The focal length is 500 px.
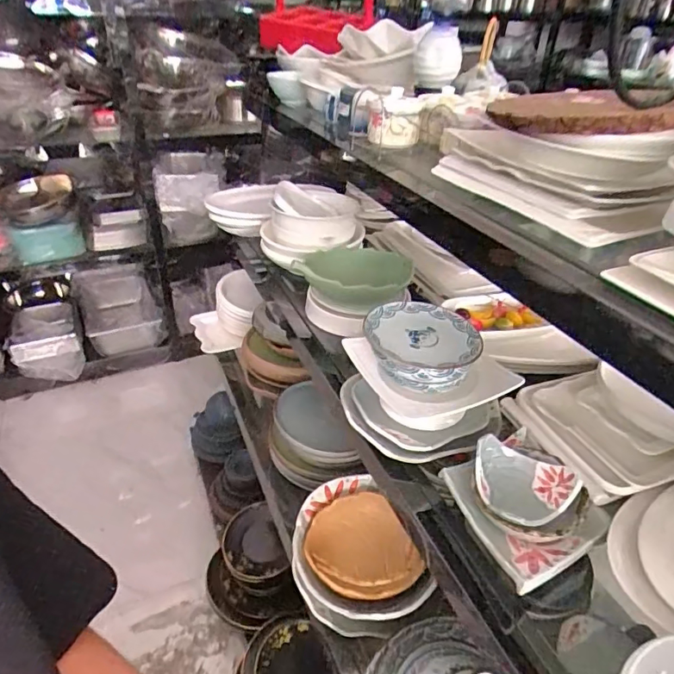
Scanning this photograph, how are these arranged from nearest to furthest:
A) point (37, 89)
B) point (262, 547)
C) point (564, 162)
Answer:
point (564, 162)
point (262, 547)
point (37, 89)

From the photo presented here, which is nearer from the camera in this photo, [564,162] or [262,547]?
[564,162]

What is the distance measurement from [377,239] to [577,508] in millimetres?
872

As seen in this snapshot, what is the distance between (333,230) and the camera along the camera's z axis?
111.6 centimetres

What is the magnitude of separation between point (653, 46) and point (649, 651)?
6.217ft

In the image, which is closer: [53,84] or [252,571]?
[252,571]

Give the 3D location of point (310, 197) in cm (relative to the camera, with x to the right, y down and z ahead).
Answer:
(-6.7, -35.7, 127.8)

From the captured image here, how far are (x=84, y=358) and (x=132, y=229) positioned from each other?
2.135ft

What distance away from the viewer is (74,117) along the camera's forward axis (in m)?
2.434

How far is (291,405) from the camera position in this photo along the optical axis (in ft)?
4.162

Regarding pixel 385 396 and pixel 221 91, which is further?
pixel 221 91

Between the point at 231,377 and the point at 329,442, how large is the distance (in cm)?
50.8

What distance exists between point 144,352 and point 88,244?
0.580 m

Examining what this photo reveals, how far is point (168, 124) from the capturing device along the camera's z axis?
7.764 ft

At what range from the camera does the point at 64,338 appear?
2301 millimetres

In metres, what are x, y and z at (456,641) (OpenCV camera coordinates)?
(0.181, 0.463, 0.756)

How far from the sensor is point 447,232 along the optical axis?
618 millimetres

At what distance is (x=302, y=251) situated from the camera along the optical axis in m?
1.139

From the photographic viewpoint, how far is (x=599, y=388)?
2.479 ft

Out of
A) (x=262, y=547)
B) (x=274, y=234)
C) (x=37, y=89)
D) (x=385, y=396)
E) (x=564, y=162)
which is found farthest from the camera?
(x=37, y=89)

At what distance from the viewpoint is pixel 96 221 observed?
2193 millimetres

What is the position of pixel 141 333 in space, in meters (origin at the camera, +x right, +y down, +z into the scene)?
(-0.975, -0.015, 2.487)

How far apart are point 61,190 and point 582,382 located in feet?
7.738
